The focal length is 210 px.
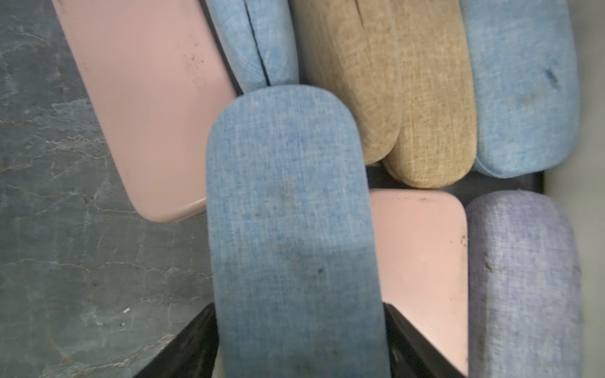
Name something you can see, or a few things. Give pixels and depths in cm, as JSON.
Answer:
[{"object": "blue case", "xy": [287, 202], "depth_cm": 7.1}]

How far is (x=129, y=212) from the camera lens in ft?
0.433

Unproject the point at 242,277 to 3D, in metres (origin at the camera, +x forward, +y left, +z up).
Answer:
(0.072, 0.020, -0.027)

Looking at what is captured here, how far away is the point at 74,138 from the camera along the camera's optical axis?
0.429 ft

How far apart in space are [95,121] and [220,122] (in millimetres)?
114

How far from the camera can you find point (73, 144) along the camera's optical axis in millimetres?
131

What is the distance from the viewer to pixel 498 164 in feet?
0.434

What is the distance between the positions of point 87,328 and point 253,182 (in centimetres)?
14.9

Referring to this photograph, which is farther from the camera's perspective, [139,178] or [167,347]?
[139,178]

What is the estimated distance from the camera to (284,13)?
86 millimetres

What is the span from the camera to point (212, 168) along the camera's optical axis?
7.6 centimetres

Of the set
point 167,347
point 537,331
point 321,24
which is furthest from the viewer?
point 537,331

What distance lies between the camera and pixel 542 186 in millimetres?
157

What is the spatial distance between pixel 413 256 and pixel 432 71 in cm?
9.5

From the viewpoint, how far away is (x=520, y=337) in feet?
0.367

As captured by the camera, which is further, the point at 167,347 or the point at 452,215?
the point at 452,215

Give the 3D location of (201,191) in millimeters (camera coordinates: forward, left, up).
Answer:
(106, 49, 0)

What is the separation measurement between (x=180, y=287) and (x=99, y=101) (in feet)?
0.345
